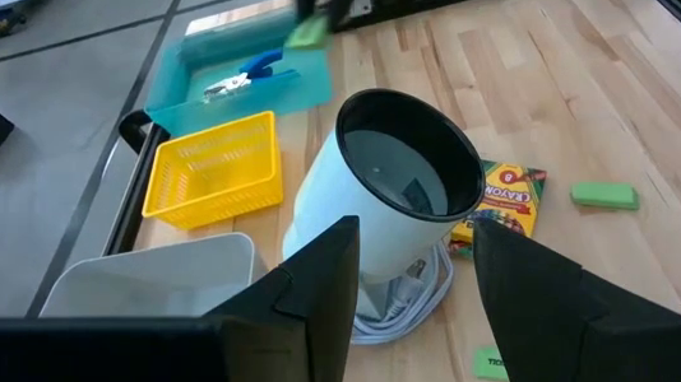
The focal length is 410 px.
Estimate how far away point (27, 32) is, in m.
3.302
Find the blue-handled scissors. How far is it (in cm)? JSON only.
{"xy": [242, 79], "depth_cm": 66.4}
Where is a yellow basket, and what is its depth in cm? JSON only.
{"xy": [205, 163], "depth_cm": 58.2}
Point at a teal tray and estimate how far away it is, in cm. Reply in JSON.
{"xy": [205, 59], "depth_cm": 76.6}
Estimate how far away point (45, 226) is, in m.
1.844
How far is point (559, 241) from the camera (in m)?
0.414
